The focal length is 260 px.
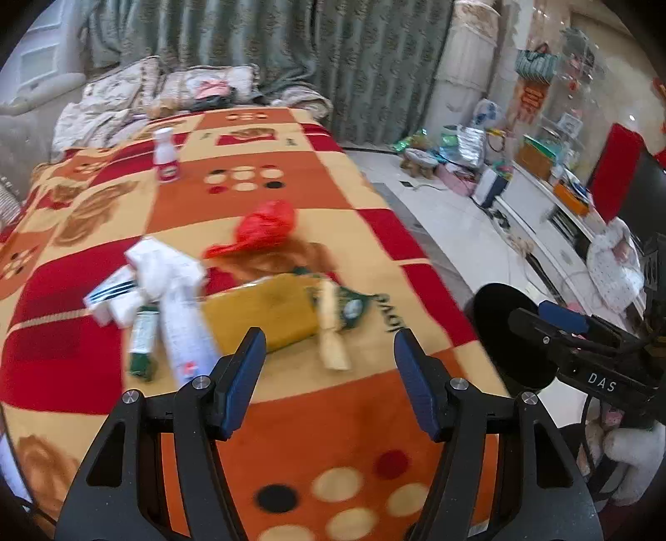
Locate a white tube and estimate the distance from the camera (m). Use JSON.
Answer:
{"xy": [183, 333], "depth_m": 0.191}

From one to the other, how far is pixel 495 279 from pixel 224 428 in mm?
1376

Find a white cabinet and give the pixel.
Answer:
[553,233]

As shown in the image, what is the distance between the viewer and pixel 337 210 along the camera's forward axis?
0.401 m

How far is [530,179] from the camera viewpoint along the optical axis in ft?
3.917

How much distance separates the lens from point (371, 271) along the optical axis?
32.0 cm

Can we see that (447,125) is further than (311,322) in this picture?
Yes

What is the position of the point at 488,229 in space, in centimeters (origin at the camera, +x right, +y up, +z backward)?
(106.2, 28.2, -146.2)

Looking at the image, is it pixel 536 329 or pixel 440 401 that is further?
pixel 536 329

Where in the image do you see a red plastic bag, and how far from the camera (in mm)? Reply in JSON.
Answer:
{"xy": [266, 227], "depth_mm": 291}

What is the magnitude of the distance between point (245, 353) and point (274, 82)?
6.154ft

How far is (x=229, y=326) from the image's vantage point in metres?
0.206

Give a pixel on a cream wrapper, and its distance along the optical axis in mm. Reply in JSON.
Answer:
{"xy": [331, 329], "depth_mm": 238}

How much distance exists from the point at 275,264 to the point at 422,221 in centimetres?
122.9

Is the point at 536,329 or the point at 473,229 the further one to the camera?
the point at 473,229

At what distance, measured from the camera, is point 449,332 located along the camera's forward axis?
271mm

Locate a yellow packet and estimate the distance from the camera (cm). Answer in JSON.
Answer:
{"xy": [266, 310], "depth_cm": 22.1}

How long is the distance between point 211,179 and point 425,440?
506 millimetres

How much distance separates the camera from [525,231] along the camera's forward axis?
1322 millimetres

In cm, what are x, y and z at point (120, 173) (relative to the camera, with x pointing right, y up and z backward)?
(-49.3, 23.2, -42.3)

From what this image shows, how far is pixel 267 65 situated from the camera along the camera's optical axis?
1.295 meters

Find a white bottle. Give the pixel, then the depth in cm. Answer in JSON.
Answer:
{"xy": [165, 156], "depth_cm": 37.4}

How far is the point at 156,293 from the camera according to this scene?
0.213 meters
